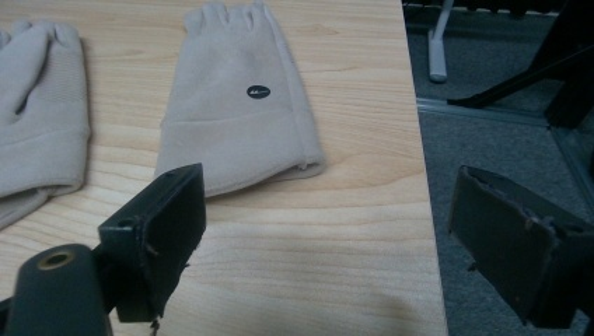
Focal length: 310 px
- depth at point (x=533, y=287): 6.3 cm.
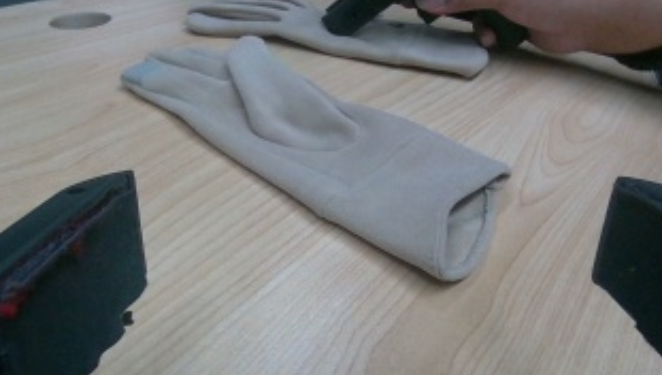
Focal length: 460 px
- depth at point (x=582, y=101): 30.4 cm.
